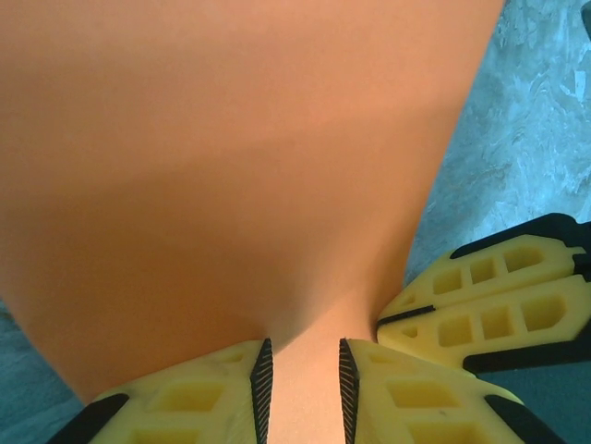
What movement along the gripper's own three axes takes its tips to the flat orange paper at (231, 139) (mm)? Answer in JSON. Positive means right and up and forward.
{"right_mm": -15, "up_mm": 55, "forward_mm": 4}
